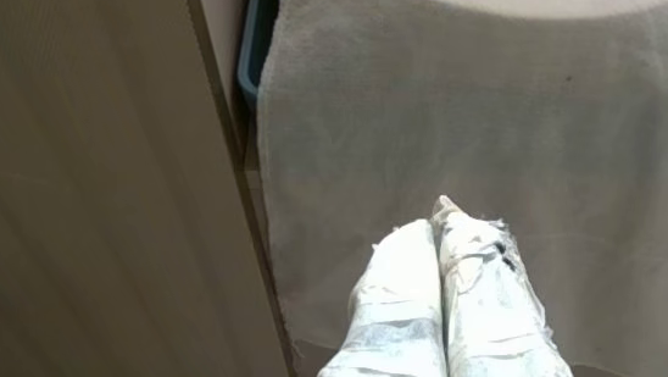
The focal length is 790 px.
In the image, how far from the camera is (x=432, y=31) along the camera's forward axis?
340 millimetres

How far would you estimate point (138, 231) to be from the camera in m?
0.42

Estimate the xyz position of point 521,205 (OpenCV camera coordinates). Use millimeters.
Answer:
(95, 9, 397)

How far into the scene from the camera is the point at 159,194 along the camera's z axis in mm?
394

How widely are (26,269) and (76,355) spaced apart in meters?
0.11

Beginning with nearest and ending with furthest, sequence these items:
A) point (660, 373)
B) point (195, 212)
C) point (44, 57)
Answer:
point (44, 57), point (195, 212), point (660, 373)

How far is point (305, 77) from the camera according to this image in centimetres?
35.4

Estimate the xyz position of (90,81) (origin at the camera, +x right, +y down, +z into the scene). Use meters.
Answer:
(-0.100, -0.043, 0.338)

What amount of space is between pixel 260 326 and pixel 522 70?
23.6 cm

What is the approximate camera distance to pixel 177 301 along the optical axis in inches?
18.50

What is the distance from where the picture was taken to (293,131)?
14.68 inches

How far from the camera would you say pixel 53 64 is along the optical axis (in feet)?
1.09

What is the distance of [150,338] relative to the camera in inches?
20.03

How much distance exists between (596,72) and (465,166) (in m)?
0.07

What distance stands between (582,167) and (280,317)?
0.696ft

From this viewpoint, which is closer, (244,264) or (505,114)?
(505,114)

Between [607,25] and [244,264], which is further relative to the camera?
[244,264]

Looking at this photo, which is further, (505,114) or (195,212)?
(195,212)

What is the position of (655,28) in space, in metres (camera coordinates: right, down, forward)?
(0.139, -0.068, 0.343)

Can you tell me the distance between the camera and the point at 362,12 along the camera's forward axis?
0.34 meters

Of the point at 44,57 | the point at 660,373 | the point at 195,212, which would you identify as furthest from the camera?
the point at 660,373

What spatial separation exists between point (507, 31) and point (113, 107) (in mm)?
171
